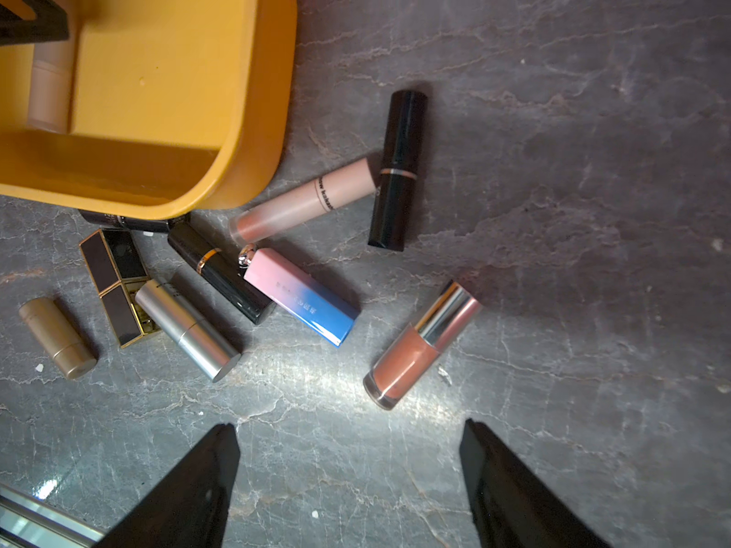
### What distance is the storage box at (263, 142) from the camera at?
Depth: 155 mm.

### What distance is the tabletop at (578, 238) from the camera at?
Depth: 166 mm.

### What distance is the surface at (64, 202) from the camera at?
Depth: 143 mm.

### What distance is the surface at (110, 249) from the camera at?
Depth: 195 mm.

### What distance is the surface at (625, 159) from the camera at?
Depth: 159 mm.

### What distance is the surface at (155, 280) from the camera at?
Depth: 197 mm.

